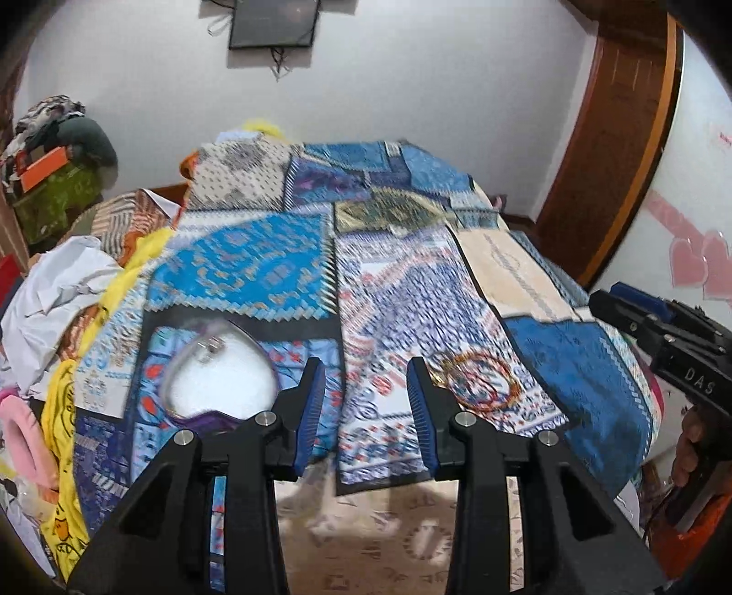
The range from the camera to the spot at (438,252) is 13 in.
The segment joining the spot at (453,130) and the spot at (207,250) has a length of 64 in.
In terms of distance to the camera, between the spot at (282,473) and the spot at (497,182) the larger belongs to the spot at (497,182).
The camera sees the spot at (453,130) at a depth of 56 in.
Of the spot at (207,250) and the spot at (198,448), the one in front from the camera's view is the spot at (198,448).
The spot at (271,175) sits 22 in from the camera.
The estimated distance from the spot at (497,182) to the spot at (438,252) is 73 in.
